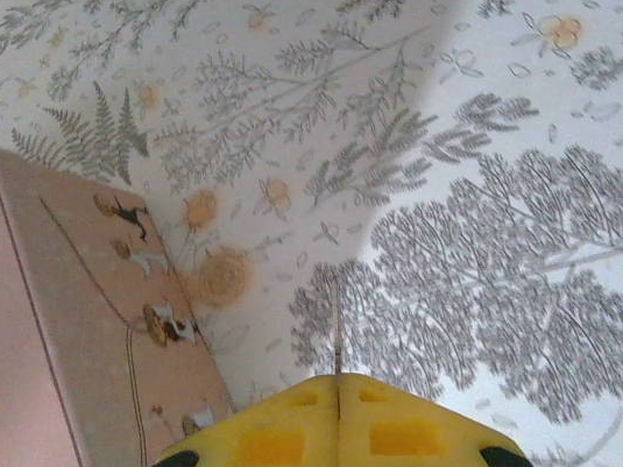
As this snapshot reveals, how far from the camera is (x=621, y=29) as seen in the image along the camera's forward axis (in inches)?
7.02

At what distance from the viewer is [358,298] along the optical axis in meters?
0.205

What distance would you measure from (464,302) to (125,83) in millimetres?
232

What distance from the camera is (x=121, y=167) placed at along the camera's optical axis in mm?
269

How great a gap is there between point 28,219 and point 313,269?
0.386 feet

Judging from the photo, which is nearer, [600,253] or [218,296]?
[600,253]

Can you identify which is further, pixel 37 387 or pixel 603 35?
pixel 603 35

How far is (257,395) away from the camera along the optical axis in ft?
0.710

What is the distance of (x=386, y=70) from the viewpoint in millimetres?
215

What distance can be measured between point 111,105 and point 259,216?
0.420 feet

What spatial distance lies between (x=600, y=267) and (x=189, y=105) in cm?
21.7

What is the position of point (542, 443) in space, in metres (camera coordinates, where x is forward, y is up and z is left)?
(0.170, -0.080, -0.088)

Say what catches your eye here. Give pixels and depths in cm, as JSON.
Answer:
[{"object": "box", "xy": [49, 331], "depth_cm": 15.6}, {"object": "thin metal key blade", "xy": [337, 325], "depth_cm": 20.7}]

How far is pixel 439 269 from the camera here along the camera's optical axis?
0.193 m

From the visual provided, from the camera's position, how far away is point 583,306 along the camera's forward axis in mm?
170

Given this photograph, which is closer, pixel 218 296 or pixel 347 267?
pixel 347 267

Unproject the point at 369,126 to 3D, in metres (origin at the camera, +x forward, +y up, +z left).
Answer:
(0.214, 0.051, -0.028)

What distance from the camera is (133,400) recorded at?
169 millimetres
